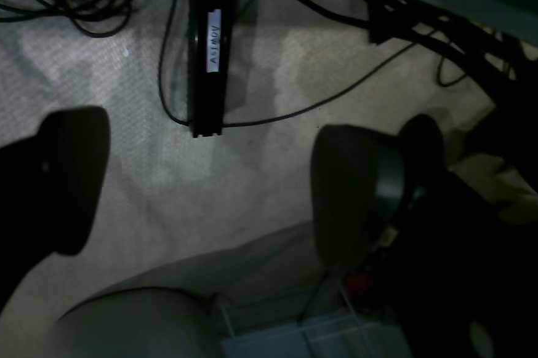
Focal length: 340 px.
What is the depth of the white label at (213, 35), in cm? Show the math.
Real span ≈ 10.8 cm
Endpoints: (212, 72), (215, 9)
Apparent span = √((215 - 212)² + (72 - 9)²) = 63 px
Depth = focal length × real span / apparent span = 340 × 10.8 / 63 = 58.3 cm
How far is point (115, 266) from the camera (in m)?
1.045
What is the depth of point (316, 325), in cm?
205.6
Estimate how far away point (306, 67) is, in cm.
76.4
